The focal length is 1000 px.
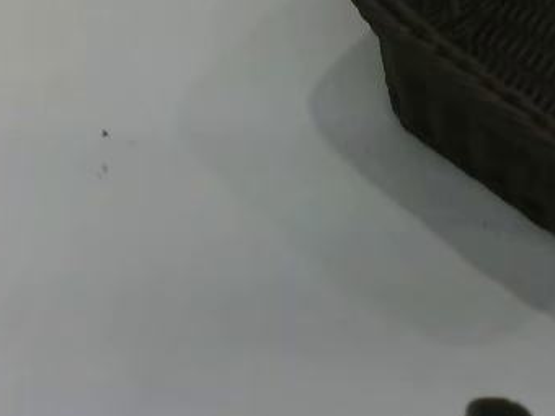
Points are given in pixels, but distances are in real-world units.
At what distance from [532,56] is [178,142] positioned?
7.17 inches

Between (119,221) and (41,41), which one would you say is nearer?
(119,221)

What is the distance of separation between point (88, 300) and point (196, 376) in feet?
0.203

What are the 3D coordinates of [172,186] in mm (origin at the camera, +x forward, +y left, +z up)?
(485, 51, 10)

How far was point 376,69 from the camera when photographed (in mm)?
517

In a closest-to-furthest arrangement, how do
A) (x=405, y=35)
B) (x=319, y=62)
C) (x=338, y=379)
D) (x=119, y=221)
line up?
(x=405, y=35), (x=338, y=379), (x=119, y=221), (x=319, y=62)

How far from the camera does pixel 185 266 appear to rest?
464 millimetres

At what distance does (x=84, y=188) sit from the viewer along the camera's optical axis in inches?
19.09

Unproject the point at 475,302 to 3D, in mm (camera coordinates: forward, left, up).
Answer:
(453, -90, -43)

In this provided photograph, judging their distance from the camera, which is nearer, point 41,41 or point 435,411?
point 435,411

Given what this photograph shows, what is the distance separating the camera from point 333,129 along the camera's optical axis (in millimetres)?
500

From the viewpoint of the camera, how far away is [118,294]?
1.502ft

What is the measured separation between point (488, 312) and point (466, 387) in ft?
0.125

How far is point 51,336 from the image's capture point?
44.8cm

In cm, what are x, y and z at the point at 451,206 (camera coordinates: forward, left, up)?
(47.8, -8.3, 0.1)

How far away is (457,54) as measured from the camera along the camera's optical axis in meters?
0.396

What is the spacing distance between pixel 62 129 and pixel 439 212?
0.623 ft

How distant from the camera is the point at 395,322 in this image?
0.449 meters

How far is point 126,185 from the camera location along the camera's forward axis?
0.486 m

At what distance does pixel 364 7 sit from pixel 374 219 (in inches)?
4.30

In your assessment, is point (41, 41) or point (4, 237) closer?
point (4, 237)

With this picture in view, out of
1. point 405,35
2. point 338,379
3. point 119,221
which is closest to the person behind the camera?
point 405,35

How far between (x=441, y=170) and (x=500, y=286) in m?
0.066
